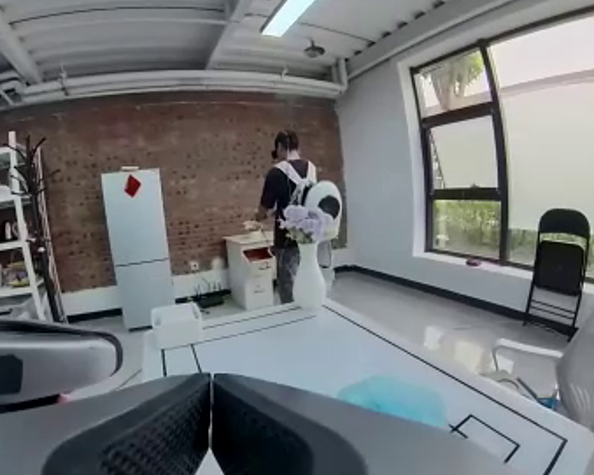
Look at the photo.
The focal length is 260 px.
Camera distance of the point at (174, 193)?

276 cm

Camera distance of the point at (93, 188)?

227 cm

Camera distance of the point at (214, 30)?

222 cm

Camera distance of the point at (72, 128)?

207 cm

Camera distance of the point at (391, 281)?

357 cm

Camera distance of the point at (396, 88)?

305 cm

